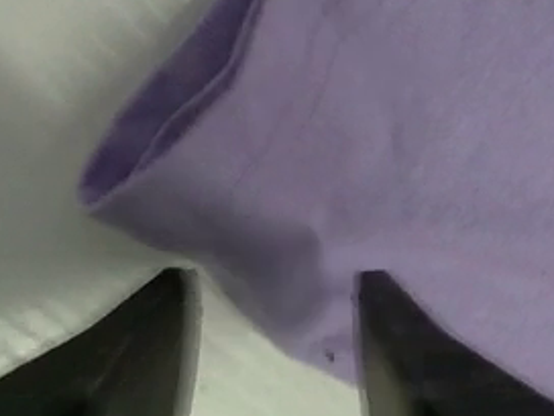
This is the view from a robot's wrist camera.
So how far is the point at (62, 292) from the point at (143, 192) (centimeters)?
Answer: ~2.6 cm
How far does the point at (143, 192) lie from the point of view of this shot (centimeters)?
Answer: It's roughly 14.6 cm from the lens.
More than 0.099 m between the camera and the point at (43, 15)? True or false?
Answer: True
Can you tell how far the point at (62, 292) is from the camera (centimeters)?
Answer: It's roughly 15.3 cm from the lens.
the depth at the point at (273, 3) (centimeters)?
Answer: The point at (273, 3) sits about 14.0 cm away.
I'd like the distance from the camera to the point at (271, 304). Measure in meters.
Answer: About 0.164 m.
